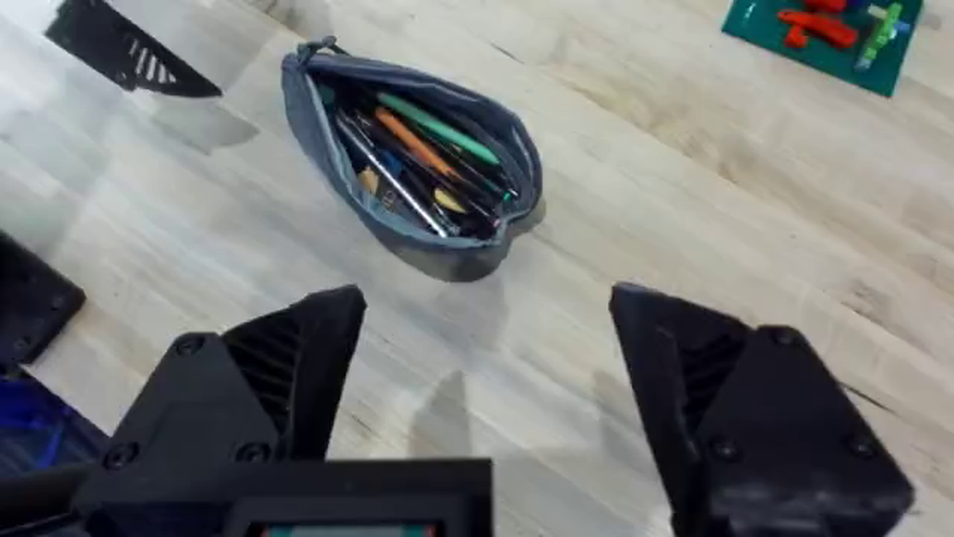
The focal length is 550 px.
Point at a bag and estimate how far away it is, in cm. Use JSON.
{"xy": [452, 261], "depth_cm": 45.2}
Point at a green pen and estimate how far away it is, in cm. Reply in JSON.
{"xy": [392, 102], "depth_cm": 43.4}
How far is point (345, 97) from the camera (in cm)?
43.7
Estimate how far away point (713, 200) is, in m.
0.463
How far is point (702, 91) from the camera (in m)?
0.489
